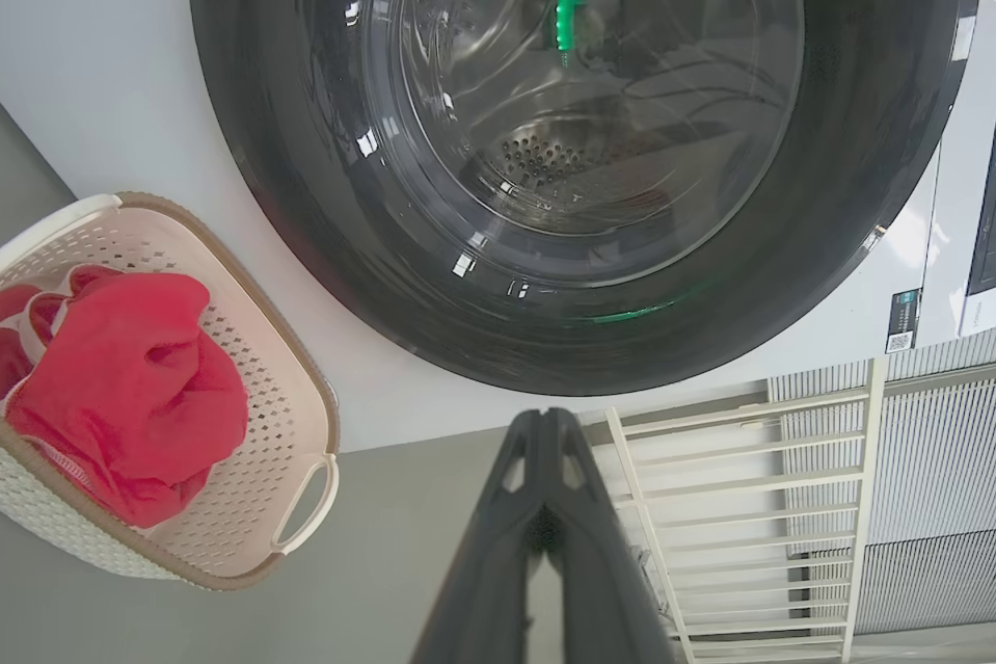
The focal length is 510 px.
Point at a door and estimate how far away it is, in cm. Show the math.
Position in the image: (294, 186)
Endpoints: (249, 187), (914, 187)
Span in the image = 914 − 249 = 665 px
True span ≈ 47.2 cm
Distance = focal length × true span ÷ span in the image = 510 × 47.2 ÷ 665 = 36.2 cm
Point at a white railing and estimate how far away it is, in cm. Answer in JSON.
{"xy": [750, 518], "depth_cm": 187.0}
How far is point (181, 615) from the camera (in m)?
0.49
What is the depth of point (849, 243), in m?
0.36
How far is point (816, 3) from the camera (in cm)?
31.0
